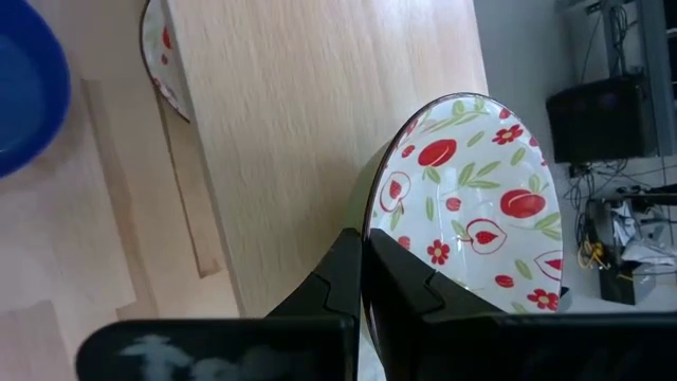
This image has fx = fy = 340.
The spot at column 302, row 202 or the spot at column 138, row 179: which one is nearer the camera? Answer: spot at column 302, row 202
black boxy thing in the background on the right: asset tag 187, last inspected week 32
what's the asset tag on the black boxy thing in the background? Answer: 187
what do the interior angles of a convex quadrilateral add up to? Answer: They add up to 360 degrees.
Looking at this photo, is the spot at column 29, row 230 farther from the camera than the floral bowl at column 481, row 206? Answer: Yep
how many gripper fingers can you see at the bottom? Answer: two
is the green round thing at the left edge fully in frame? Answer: It's blue, not green, and it's cut off by the edge of the frame.
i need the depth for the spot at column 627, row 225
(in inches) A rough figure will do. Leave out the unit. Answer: 106
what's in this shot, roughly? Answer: A black gripper has hold of a white dish with red flowers and fruit on it, over a light wood-look surface, with cables and dark equipment in the background.
